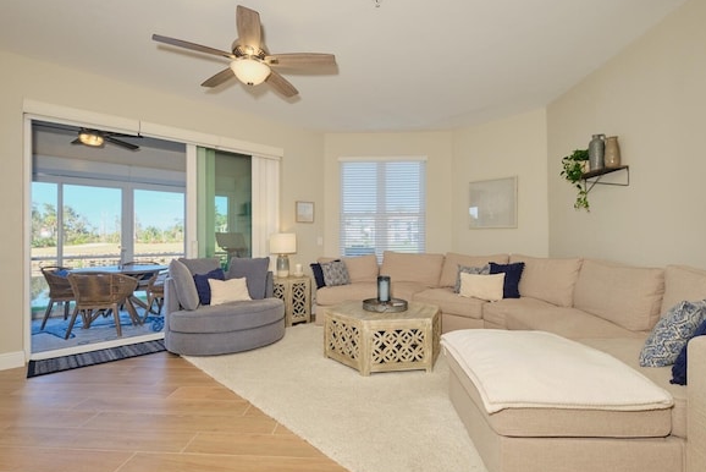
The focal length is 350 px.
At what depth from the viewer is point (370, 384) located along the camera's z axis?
2756 millimetres

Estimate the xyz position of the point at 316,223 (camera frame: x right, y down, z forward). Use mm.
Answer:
(-579, -203, 5636)

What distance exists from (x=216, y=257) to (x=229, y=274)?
53 cm

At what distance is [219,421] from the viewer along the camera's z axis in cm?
222

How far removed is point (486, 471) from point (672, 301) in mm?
1773

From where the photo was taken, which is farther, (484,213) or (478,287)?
(484,213)

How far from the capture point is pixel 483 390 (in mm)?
1596

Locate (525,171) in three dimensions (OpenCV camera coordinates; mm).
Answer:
(2345, -868, 4783)

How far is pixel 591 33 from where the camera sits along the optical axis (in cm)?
290

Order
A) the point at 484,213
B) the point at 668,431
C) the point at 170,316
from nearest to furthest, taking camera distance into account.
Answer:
the point at 668,431 → the point at 170,316 → the point at 484,213

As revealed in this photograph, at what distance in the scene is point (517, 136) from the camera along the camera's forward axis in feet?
16.0

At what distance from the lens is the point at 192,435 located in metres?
2.06

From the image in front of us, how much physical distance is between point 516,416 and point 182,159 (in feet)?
23.0

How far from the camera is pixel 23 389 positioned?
270cm

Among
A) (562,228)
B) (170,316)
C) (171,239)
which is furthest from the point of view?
(171,239)

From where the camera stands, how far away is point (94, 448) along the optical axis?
193cm

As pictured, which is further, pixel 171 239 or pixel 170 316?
pixel 171 239

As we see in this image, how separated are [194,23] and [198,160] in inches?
78.7

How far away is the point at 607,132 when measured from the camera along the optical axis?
3.47 metres

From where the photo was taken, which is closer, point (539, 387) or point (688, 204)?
point (539, 387)

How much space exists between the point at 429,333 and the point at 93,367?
119 inches

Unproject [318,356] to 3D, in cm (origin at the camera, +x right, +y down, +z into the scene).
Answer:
(-34, 117, 340)

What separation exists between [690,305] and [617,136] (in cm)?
209
